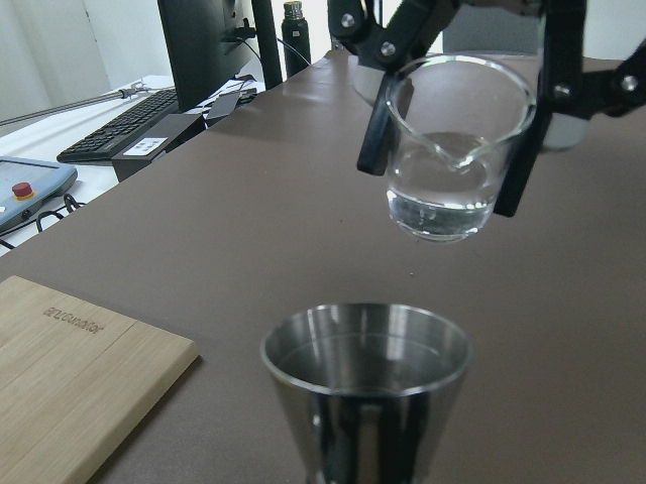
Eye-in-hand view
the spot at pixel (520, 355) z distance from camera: 371 millimeters
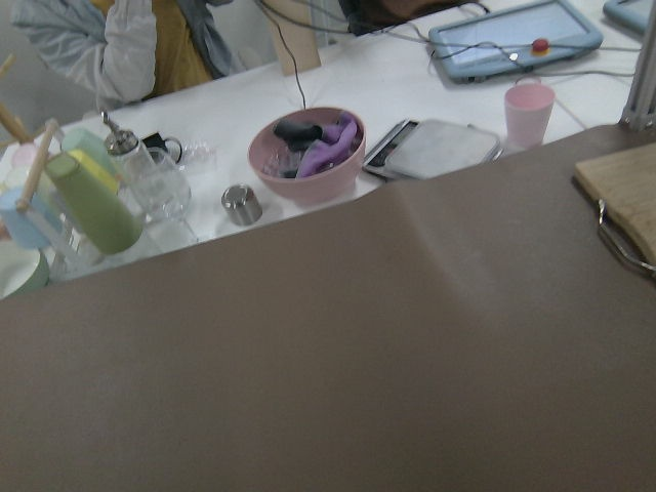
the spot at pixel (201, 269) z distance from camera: 614 millimeters
